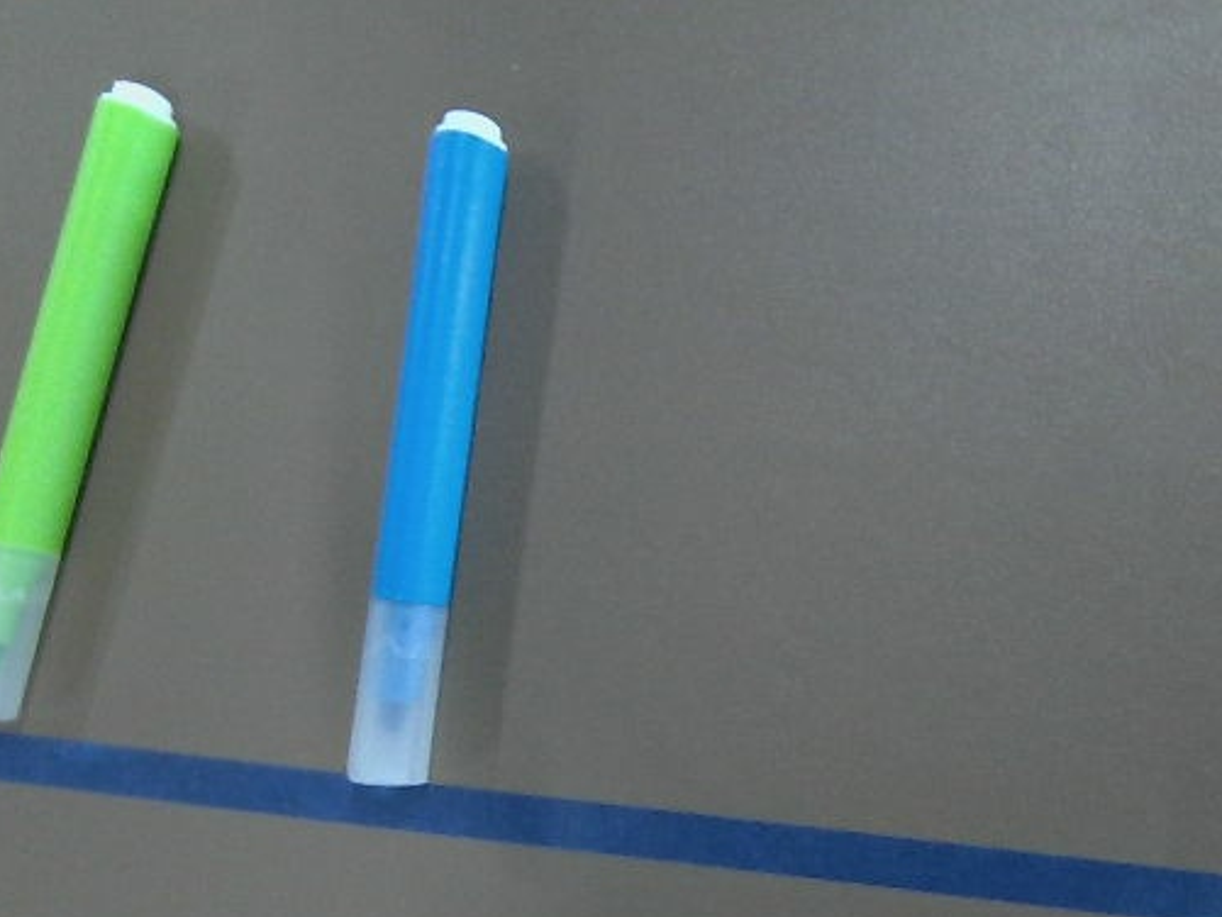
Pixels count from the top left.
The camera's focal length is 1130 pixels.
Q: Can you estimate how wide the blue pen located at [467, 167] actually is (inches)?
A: I'd estimate 0.6 inches.
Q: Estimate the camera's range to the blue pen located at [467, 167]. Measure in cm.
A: It's 22.1 centimeters away.
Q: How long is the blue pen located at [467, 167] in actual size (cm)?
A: Looks like 13.3 centimeters.
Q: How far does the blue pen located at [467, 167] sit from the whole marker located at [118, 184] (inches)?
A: I'd say 2.9 inches.
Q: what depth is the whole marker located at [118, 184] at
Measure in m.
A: Approximately 0.228 meters.
